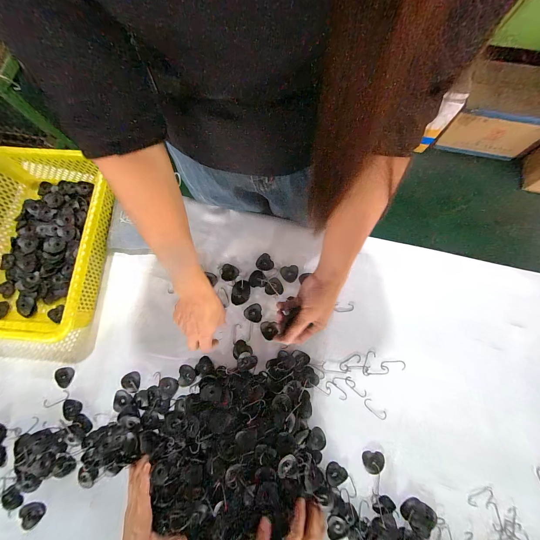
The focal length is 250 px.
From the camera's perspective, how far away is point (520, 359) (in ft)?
1.470

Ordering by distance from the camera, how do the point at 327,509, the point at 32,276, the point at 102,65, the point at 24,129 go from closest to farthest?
the point at 102,65
the point at 327,509
the point at 32,276
the point at 24,129

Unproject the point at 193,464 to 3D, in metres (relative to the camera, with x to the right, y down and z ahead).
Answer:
(-0.123, 0.314, 0.403)

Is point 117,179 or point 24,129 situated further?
point 24,129

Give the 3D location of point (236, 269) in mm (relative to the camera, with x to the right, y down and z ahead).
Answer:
(-68, 0, 507)

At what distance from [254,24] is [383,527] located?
71.2 centimetres

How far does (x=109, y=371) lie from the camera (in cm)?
47.3

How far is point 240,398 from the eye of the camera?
1.452 feet

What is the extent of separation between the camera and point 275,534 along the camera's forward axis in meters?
0.380

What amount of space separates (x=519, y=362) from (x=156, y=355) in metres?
0.662

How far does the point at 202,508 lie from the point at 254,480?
88 mm

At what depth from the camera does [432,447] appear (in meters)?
0.438

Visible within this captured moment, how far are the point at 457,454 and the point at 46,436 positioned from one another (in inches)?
28.55

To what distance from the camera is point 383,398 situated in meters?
0.452

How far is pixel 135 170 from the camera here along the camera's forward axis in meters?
0.280

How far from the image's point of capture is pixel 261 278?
1.645ft

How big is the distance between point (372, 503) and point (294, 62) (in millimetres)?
644

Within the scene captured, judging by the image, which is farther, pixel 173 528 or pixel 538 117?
pixel 538 117

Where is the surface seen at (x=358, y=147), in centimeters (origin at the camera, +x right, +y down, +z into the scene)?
(9.8, -13.5, 27.5)

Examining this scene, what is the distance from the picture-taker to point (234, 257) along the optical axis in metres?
0.514

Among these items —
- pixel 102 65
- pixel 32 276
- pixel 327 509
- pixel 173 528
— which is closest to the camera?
pixel 102 65

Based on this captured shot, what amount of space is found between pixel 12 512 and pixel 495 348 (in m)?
0.886

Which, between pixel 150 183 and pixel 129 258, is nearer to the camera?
pixel 150 183
